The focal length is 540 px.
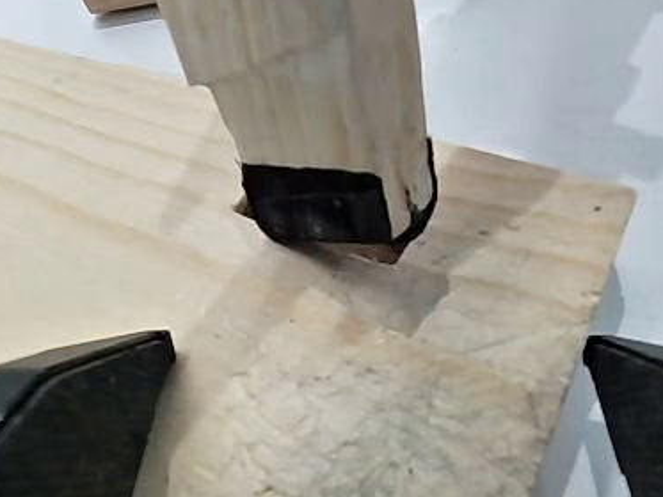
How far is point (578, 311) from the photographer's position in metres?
0.093

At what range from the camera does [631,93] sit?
16.3cm

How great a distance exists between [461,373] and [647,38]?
0.147 m

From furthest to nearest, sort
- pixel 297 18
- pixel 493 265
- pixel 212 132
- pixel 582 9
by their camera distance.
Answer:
pixel 582 9 → pixel 212 132 → pixel 493 265 → pixel 297 18

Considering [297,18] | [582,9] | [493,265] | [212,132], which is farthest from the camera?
[582,9]

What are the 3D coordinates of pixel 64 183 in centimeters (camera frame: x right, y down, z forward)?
(-6.2, -1.5, 13.5)

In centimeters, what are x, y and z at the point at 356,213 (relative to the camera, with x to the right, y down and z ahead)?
(0.5, -0.6, 10.4)

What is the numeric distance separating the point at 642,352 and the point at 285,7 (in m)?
0.070

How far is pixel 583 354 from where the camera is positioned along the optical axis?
9.0 centimetres

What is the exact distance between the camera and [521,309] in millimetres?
96

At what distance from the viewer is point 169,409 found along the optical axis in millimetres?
93

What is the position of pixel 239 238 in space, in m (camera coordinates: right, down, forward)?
(-0.019, -0.002, 0.112)

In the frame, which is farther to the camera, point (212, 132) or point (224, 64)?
point (212, 132)

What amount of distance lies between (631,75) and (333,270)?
0.126 meters

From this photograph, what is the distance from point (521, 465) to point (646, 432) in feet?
0.062

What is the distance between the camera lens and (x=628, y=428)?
0.237ft

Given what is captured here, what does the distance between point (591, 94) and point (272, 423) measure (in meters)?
0.141

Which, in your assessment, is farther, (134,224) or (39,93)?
(39,93)

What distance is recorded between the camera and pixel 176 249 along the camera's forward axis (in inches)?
4.53

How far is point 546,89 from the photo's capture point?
171 millimetres

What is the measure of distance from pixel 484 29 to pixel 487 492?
6.46 inches

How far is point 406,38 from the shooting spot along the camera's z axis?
0.089 m

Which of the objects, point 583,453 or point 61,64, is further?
point 61,64
